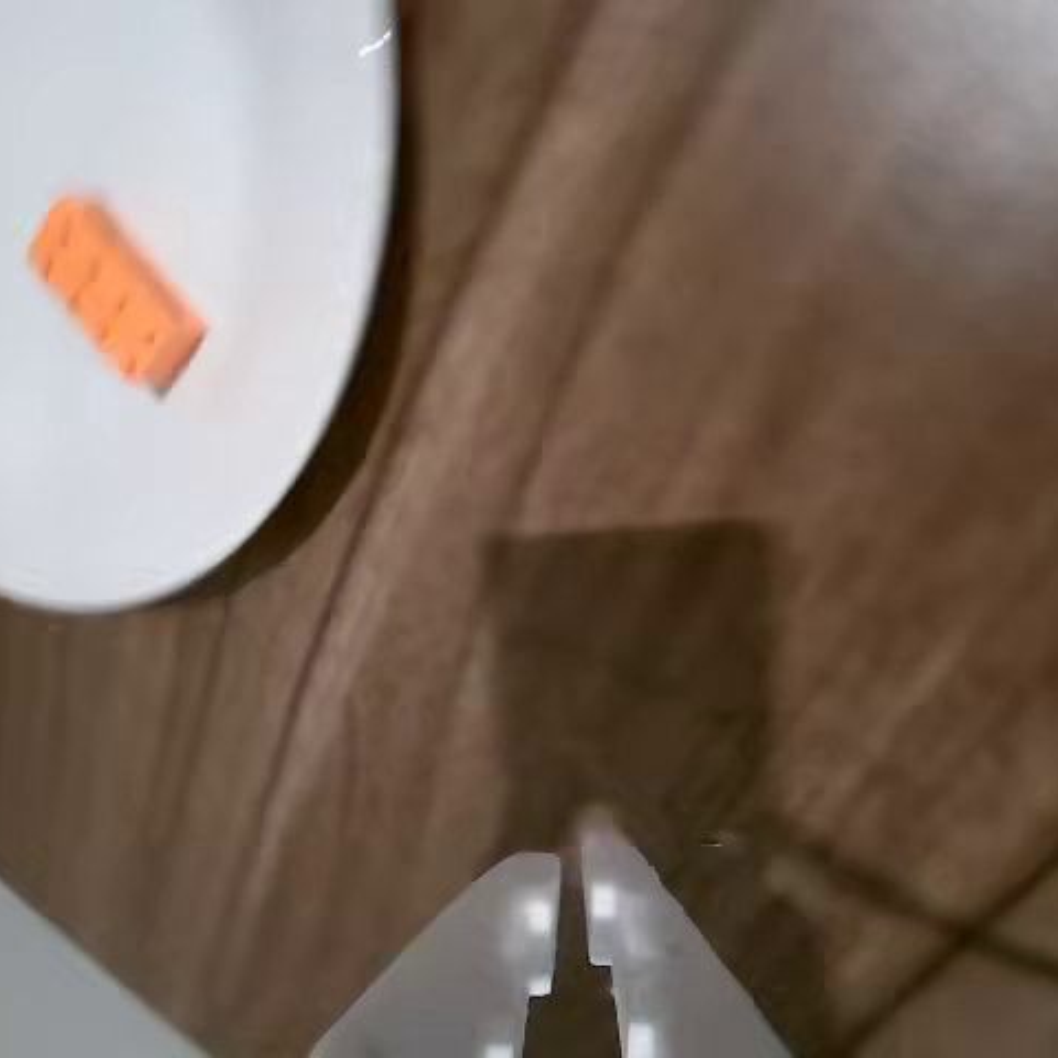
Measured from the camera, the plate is one hundred fifty-seven millimetres away.
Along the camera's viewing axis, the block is one hundred sixty-three millimetres out.
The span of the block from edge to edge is twenty-two millimetres.
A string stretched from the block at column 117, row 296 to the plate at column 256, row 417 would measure forty-one millimetres.
